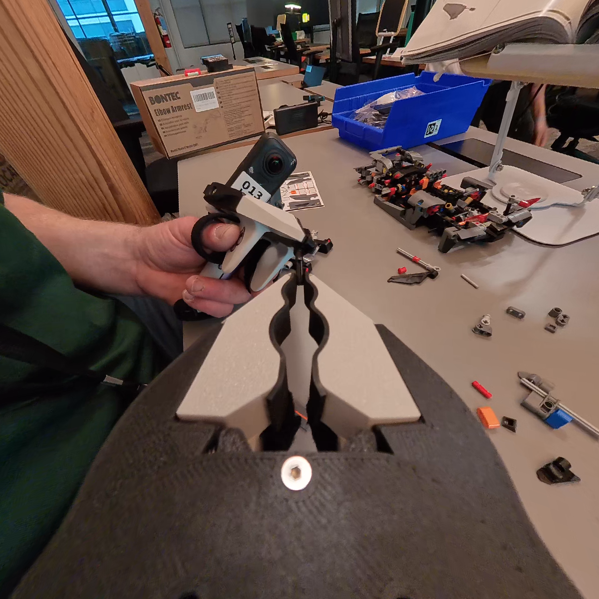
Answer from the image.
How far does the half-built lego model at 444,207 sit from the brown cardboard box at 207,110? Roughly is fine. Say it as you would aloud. sixty-two centimetres
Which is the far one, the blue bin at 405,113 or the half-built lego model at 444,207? the blue bin
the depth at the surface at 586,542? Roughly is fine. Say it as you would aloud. fifteen centimetres
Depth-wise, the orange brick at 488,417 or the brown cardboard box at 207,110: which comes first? the orange brick
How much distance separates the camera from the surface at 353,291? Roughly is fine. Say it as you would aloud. thirty centimetres
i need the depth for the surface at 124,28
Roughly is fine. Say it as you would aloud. four hundred thirty-two centimetres
